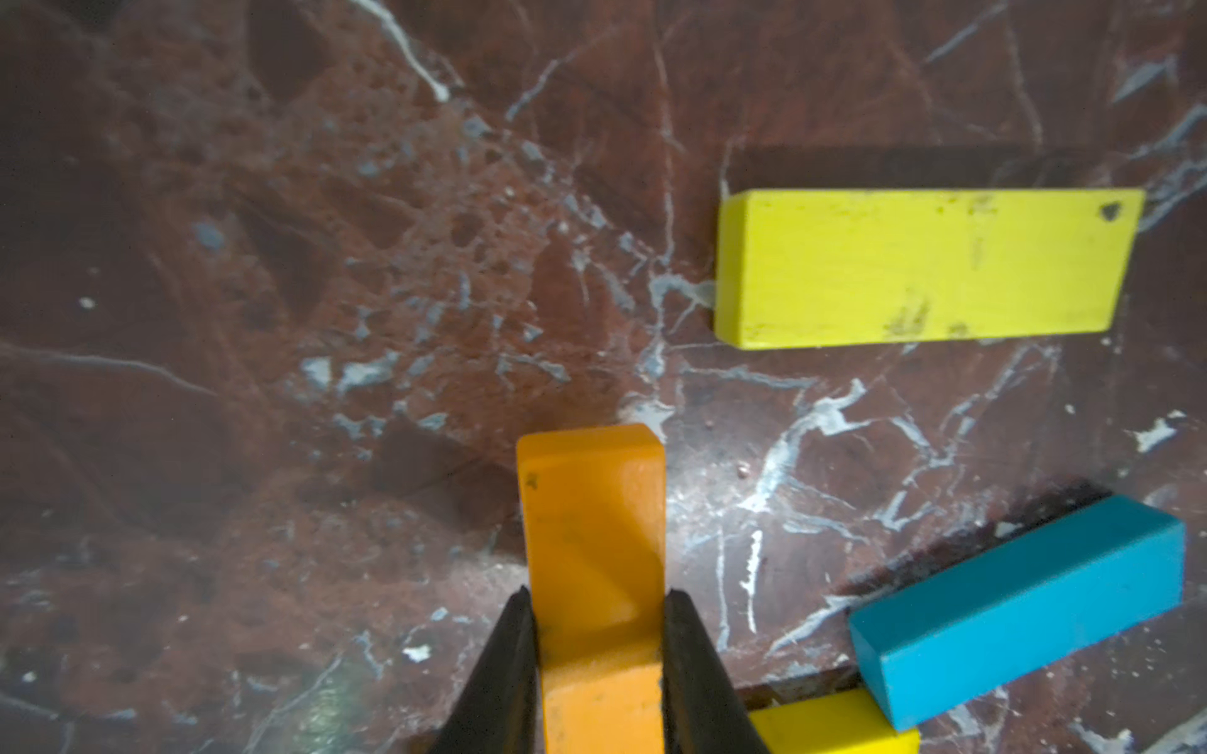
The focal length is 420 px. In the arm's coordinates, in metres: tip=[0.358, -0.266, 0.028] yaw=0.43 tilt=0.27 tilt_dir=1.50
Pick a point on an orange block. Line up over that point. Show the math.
Orange block: at (593, 475)
Spot straight below the gripper: (601, 614)
Offset right in the picture ≈ -0.003 m
Offset up in the picture ≈ 0.034 m
Picture right, in the arm's axes = (cos(yaw), sin(yaw)) = (cos(0.43), sin(0.43)) = (0.909, 0.417)
Picture up, in the arm's axes = (-sin(yaw), cos(yaw)) = (-0.417, 0.909)
Move = offset right × picture right + offset up × picture up = -0.003 × (0.909, 0.417) + 0.034 × (-0.417, 0.909) = (-0.017, 0.030) m
Goal = tip + move = (0.358, -0.266) + (-0.017, 0.030) = (0.341, -0.236) m
Distance to move = √((-0.017)² + 0.030²) = 0.034 m
Lined up before the move (within 0.02 m)? 0.034 ≥ 0.02, so no
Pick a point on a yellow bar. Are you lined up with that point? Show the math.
Yellow bar: at (840, 268)
Spot straight below the gripper: (601, 614)
Offset right in the picture ≈ 0.048 m
Offset up in the picture ≈ 0.071 m
Picture right, in the arm's axes = (cos(yaw), sin(yaw)) = (cos(0.43), sin(0.43)) = (0.909, 0.417)
Picture up, in the arm's axes = (-sin(yaw), cos(yaw)) = (-0.417, 0.909)
Move = offset right × picture right + offset up × picture up = 0.048 × (0.909, 0.417) + 0.071 × (-0.417, 0.909) = (0.014, 0.085) m
Goal = tip + move = (0.358, -0.266) + (0.014, 0.085) = (0.372, -0.181) m
Distance to move = √(0.014² + 0.085²) = 0.086 m
Lined up (within 0.02 m)? 0.086 ≥ 0.02, so no
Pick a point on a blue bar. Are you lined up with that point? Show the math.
Blue bar: at (1087, 574)
Spot straight below the gripper: (601, 614)
Offset right in the picture ≈ 0.132 m
Offset up in the picture ≈ -0.005 m, ignoring height (the point only appears above the landing spot because of the viewpoint)
Picture right, in the arm's axes = (cos(yaw), sin(yaw)) = (cos(0.43), sin(0.43)) = (0.909, 0.417)
Picture up, in the arm's axes = (-sin(yaw), cos(yaw)) = (-0.417, 0.909)
Move = offset right × picture right + offset up × picture up = 0.132 × (0.909, 0.417) + (-0.005) × (-0.417, 0.909) = (0.122, 0.050) m
Goal = tip + move = (0.358, -0.266) + (0.122, 0.050) = (0.480, -0.216) m
Distance to move = √(0.122² + 0.050²) = 0.132 m
Lined up (within 0.02 m)? 0.132 ≥ 0.02, so no
